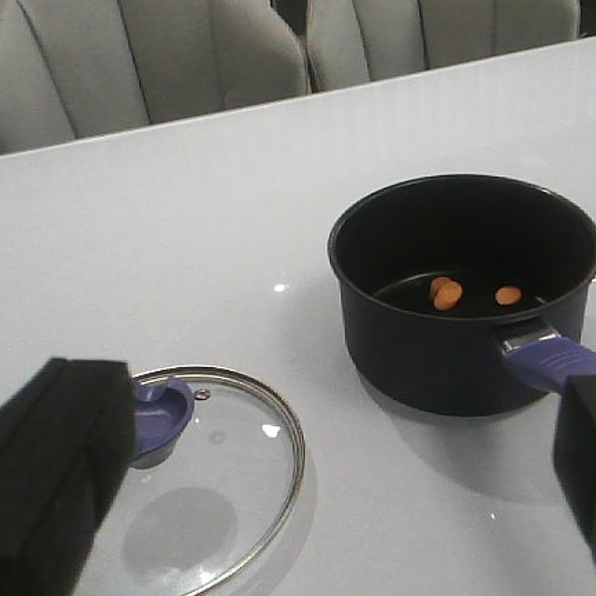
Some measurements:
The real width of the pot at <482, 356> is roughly 148 millimeters.
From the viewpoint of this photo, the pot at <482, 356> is 375 millimeters away.
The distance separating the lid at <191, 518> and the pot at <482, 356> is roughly 185 millimeters.
